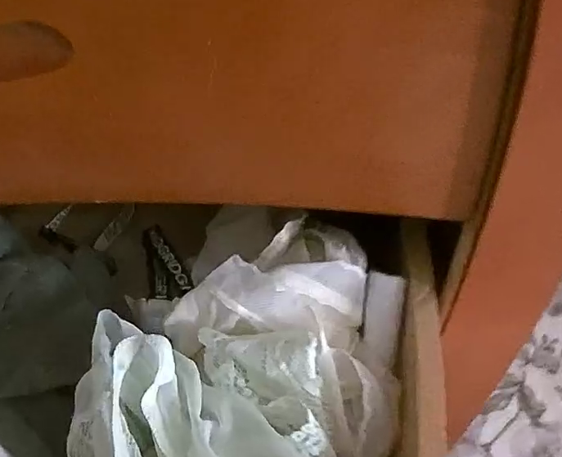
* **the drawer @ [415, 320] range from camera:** 20.3 cm
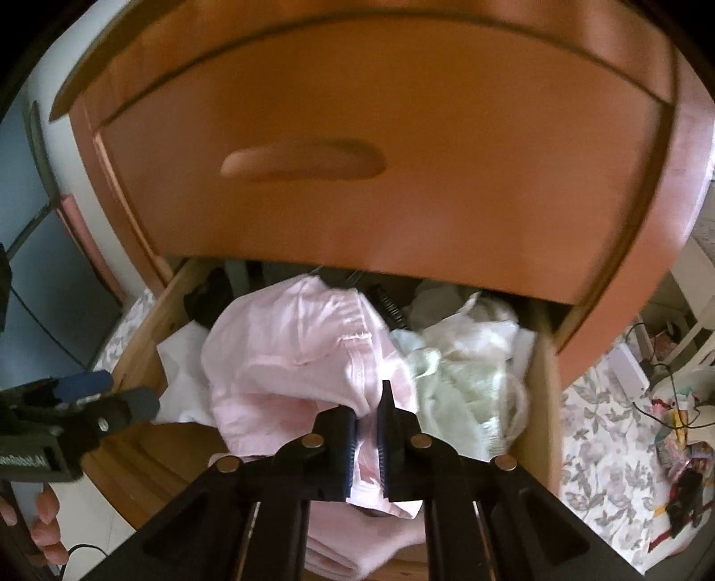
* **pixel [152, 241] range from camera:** 20.3 cm
